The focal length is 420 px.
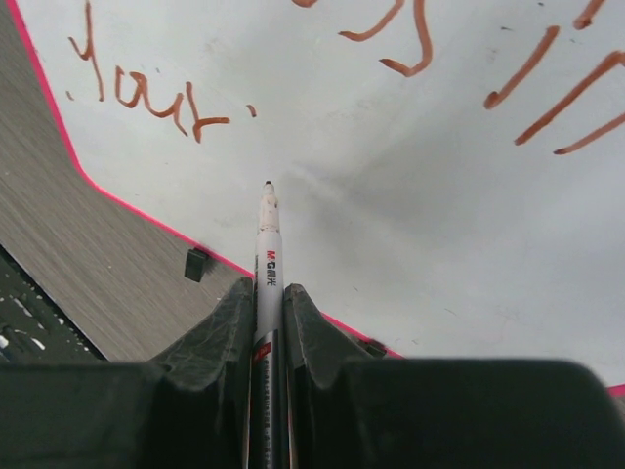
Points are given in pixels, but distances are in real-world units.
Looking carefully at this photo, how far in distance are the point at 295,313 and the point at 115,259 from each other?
270mm

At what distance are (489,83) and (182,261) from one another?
26.0 cm

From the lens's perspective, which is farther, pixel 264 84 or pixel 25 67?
pixel 25 67

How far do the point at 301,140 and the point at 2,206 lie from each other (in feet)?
0.96

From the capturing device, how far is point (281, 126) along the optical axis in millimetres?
182

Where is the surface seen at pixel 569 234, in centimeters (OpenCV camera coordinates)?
(9.9, 0.0, 17.0)

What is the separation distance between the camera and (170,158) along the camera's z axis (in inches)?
9.35

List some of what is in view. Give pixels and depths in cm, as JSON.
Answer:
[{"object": "marker", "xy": [269, 239], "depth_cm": 15.0}, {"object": "whiteboard", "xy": [417, 224], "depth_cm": 19.8}]

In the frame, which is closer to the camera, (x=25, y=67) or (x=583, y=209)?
(x=583, y=209)

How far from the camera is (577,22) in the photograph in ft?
0.38

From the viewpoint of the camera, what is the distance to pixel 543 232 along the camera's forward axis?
17.4 centimetres

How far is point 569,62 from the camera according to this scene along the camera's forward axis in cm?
12.3

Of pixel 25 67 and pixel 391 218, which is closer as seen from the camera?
pixel 391 218

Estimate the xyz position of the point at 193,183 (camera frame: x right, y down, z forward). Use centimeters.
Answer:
(-7.1, -3.1, 24.7)

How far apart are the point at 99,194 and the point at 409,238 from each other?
0.822 ft

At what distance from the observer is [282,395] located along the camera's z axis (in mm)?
105

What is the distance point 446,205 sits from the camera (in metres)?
0.18

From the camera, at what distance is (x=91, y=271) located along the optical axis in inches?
13.06
